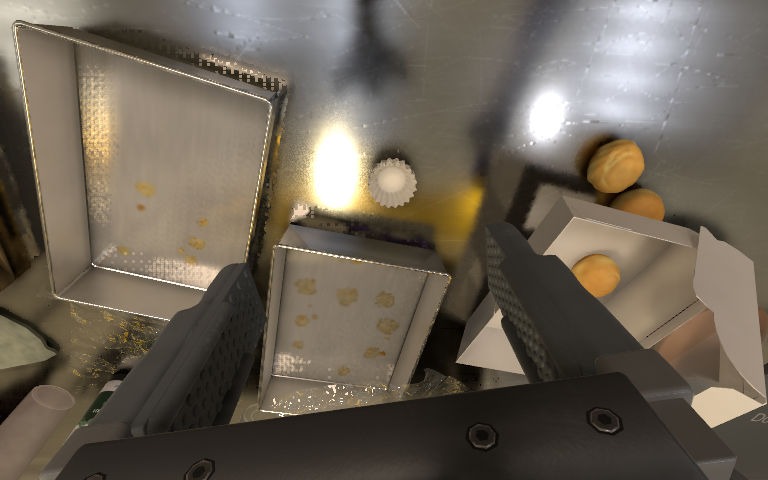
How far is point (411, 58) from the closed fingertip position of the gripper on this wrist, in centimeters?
24.1

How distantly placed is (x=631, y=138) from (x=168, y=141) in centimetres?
43.8

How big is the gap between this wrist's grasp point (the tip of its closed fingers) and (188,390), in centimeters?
7.6

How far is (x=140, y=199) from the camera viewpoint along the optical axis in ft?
1.251

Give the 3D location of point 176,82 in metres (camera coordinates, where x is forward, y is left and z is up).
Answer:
(0.326, 0.178, 0.135)

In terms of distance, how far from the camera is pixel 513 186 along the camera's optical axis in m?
0.388

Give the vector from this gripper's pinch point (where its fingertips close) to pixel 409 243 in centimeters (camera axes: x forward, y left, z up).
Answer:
(26.7, -3.3, 1.0)

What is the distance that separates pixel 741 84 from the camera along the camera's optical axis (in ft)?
1.125

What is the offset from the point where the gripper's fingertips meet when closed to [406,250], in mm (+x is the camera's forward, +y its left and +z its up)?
(255, -29, 2)

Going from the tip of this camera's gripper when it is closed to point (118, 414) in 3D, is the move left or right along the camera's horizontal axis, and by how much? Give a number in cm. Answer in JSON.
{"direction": "left", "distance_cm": 5.4}

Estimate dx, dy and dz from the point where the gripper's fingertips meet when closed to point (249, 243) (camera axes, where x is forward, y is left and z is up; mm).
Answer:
(199, 119, 10)

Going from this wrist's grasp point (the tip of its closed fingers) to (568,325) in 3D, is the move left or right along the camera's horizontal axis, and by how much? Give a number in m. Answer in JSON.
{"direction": "right", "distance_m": 0.048}

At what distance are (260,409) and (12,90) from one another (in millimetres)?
408

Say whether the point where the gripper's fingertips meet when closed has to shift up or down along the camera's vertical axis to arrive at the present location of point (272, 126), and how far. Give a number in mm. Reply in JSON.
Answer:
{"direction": "up", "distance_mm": 116}

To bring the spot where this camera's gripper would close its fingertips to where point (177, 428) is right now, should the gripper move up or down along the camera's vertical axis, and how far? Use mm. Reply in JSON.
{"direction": "down", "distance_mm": 32}

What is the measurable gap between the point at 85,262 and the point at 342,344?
30.1 cm

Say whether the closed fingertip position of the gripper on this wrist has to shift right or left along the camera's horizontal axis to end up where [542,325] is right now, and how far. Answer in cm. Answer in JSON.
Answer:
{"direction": "right", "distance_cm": 4.3}

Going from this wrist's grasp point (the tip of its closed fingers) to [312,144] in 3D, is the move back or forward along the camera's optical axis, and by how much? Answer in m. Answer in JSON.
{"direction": "forward", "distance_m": 0.206}

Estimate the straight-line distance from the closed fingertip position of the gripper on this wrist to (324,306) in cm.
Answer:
32.2

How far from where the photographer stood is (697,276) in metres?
0.275
